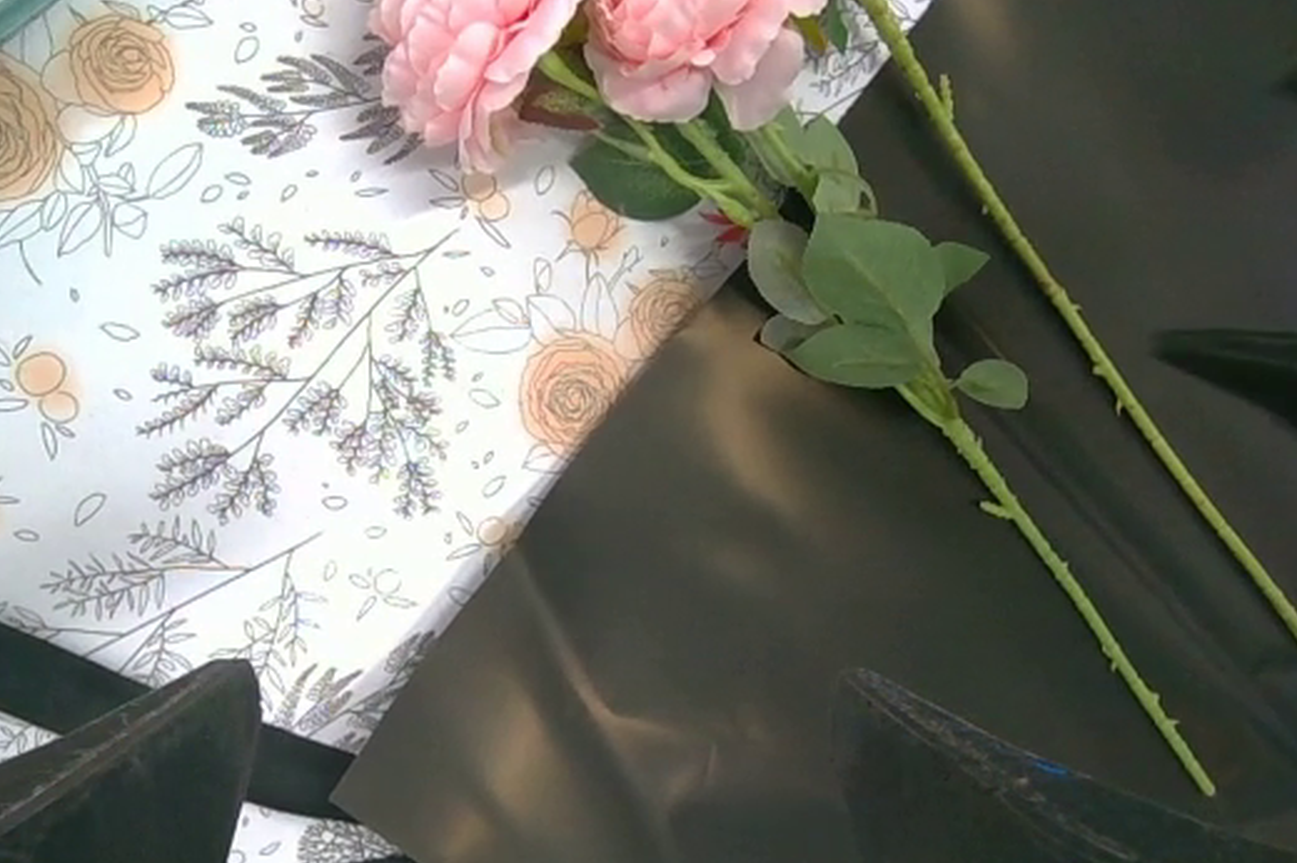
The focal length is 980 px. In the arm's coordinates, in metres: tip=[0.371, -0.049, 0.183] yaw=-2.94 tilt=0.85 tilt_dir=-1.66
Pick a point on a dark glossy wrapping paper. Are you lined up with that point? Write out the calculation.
Dark glossy wrapping paper: pixel (604, 752)
Where the gripper would land if it went straight down: (382, 588)
Offset right in the picture ≈ 0.070 m
Offset up in the picture ≈ -0.055 m
Picture right, in the arm's axes = (cos(yaw), sin(yaw)) = (cos(-2.94), sin(-2.94)) = (-0.980, -0.200)
Picture up, in the arm's axes = (-sin(yaw), cos(yaw)) = (0.200, -0.980)
Move = offset right × picture right + offset up × picture up = 0.070 × (-0.980, -0.200) + (-0.055) × (0.200, -0.980) = (-0.080, 0.040) m
Target = tip + move = (0.371, -0.049) + (-0.080, 0.040) = (0.291, -0.009) m
Length of the move = √((-0.080)² + 0.040²) = 0.089 m
Lined up (within 0.02 m)? 0.089 ≥ 0.02, so no
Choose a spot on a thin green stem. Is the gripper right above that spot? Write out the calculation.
Thin green stem: pixel (1013, 235)
Where the gripper would land if it went straight down: (382, 588)
Offset right in the picture ≈ 0.224 m
Offset up in the picture ≈ 0.124 m
Picture right, in the arm's axes = (cos(yaw), sin(yaw)) = (cos(-2.94), sin(-2.94)) = (-0.980, -0.200)
Picture up, in the arm's axes = (-sin(yaw), cos(yaw)) = (0.200, -0.980)
Move = offset right × picture right + offset up × picture up = 0.224 × (-0.980, -0.200) + 0.124 × (0.200, -0.980) = (-0.195, -0.166) m
Target = tip + move = (0.371, -0.049) + (-0.195, -0.166) = (0.176, -0.215) m
Length of the move = √((-0.195)² + (-0.166)²) = 0.256 m
Lined up (within 0.02 m)? 0.256 ≥ 0.02, so no
